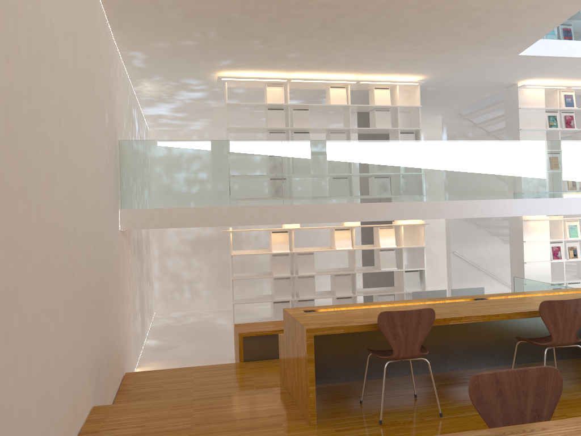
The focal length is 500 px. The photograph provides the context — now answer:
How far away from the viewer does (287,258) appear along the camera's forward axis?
280 inches

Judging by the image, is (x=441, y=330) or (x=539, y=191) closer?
(x=441, y=330)

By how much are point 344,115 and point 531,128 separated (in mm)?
2966

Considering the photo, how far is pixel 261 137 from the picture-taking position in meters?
11.2

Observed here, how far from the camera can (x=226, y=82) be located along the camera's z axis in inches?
272

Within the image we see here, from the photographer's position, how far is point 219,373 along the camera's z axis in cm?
533

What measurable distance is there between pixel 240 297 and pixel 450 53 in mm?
4286

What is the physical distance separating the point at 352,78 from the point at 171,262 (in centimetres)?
571

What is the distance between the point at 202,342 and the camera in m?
7.93

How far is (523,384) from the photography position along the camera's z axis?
6.19 feet

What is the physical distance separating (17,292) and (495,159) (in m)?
5.88

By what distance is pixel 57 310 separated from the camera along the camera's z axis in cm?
272

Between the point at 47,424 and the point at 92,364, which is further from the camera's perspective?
the point at 92,364

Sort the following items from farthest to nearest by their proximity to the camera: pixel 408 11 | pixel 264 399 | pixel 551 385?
pixel 408 11 → pixel 264 399 → pixel 551 385

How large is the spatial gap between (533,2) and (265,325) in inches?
179

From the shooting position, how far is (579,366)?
415cm

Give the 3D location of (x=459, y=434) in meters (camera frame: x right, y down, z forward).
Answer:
(0.52, 0.67, 1.55)

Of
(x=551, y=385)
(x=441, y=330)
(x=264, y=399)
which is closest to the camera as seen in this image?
(x=551, y=385)

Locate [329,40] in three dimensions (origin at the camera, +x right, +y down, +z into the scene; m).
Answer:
(0.44, -2.02, 5.72)

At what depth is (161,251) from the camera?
10686 mm

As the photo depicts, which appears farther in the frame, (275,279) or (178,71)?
(275,279)

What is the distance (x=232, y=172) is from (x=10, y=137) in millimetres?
3745

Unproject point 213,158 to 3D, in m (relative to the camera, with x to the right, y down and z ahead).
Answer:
(-0.88, -0.68, 5.74)
